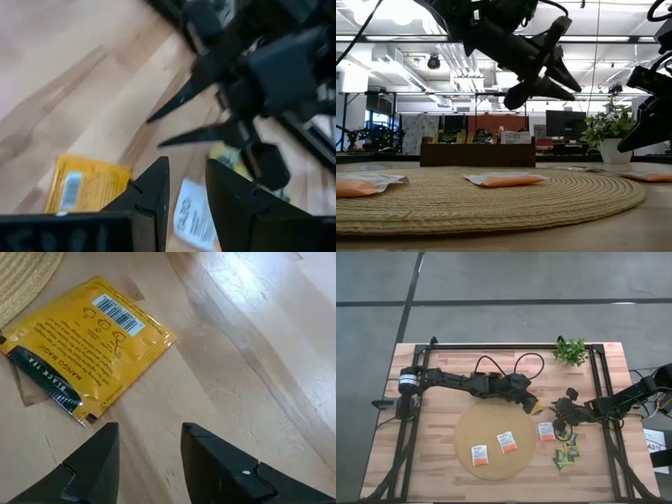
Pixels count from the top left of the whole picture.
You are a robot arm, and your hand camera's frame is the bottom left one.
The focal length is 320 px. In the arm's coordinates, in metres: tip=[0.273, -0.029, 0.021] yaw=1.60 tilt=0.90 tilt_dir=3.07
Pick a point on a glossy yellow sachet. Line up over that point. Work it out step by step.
Glossy yellow sachet: pixel (85, 344)
Going straight down, the gripper lands at: (141, 470)
Gap right in the image ≈ -0.029 m
Gap up in the image ≈ 0.061 m
Image right, in the arm's axes = (cos(yaw), sin(yaw)) = (cos(1.60), sin(1.60)) = (-0.029, 1.000)
Image up, in the arm's axes = (-sin(yaw), cos(yaw)) = (-1.000, -0.029)
Move = gap right * image right + gap up * image up = -0.029 * (-0.029, 1.000) + 0.061 * (-1.000, -0.029) = (-0.060, -0.031) m
New position = tip + move = (0.273, -0.029) + (-0.060, -0.031) = (0.213, -0.060) m
Distance to move = sqrt((-0.060)^2 + (-0.031)^2) = 0.068 m
Already lined up (within 0.02 m)? 0.068 >= 0.02, so no
